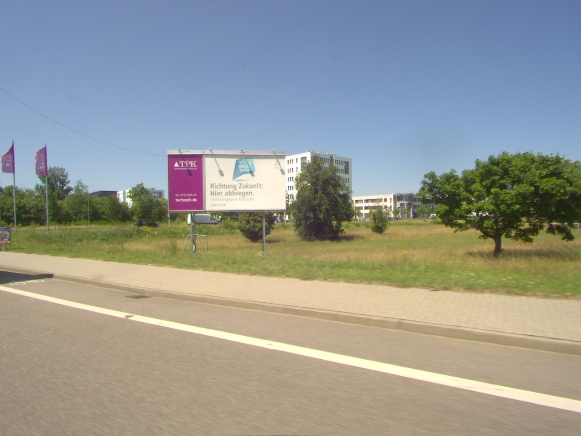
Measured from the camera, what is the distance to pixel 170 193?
78.1 feet

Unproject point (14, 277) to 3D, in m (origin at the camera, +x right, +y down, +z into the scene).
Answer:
(-8.32, 1.71, 10.40)

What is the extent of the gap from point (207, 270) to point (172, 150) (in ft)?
50.3

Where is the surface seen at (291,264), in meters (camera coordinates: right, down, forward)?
(0.02, 1.33, 10.68)

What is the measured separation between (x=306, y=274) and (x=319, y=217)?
4825 centimetres

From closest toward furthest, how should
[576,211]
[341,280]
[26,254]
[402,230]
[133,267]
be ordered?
[341,280] < [133,267] < [26,254] < [576,211] < [402,230]

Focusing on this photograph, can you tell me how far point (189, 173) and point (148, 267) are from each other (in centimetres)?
1341

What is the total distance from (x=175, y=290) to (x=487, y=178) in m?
21.3

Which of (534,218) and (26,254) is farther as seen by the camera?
(534,218)

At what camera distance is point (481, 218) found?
27413 mm

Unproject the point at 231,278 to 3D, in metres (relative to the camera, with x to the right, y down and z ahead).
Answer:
(-1.57, 1.54, 9.39)

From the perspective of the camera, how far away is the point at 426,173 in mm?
24705

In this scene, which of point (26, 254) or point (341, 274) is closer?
point (341, 274)

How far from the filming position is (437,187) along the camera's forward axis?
24.9 meters

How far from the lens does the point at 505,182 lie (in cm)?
2133

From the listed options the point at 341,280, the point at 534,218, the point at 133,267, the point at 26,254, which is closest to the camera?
the point at 341,280

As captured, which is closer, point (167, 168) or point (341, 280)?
point (341, 280)

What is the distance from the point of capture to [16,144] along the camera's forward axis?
46649 mm

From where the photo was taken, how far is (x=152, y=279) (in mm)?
9382

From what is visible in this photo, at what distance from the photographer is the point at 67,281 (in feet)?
32.0

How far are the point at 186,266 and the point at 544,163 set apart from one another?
21204 millimetres

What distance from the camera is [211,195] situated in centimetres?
2422

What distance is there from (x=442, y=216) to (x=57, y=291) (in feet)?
83.2
